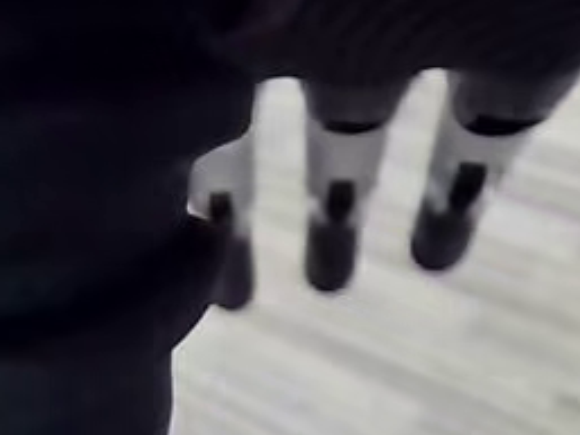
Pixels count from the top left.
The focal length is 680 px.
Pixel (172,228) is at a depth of 2.6 inches.
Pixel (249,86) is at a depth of 2.7 inches.
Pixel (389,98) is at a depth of 4.1 inches.
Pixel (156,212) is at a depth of 2.4 inches.
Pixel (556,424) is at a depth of 23.7 inches.
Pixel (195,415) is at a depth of 27.9 inches.
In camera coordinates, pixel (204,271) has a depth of 2.7 inches.
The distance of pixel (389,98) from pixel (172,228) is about 2.0 inches.
